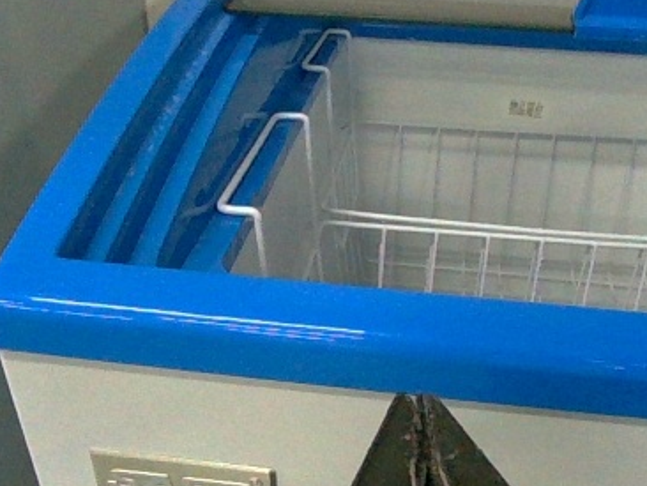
<question>Depth estimate for the spot at (147, 296), please. Use a full sentence.</question>
<answer>The z-distance from the camera to the spot at (147, 296) is 0.245 m.</answer>
<question>distance camera the spot at (303, 140)
Use a full sentence.</question>
<answer>The camera is separated from the spot at (303, 140) by 0.476 m.</answer>
<question>What's the distance from my viewpoint to the spot at (391, 470)? Use a full sentence.</question>
<answer>From where the picture was taken, the spot at (391, 470) is about 0.079 m away.</answer>
<question>Tell me the distance from the camera to the spot at (52, 218). Use a full sentence.</question>
<answer>Relative to the camera, the spot at (52, 218) sits at a depth of 0.276 m.</answer>
<question>From the camera, how far is the spot at (156, 479)? Use a full sentence.</question>
<answer>The spot at (156, 479) appears at a camera distance of 0.278 m.</answer>
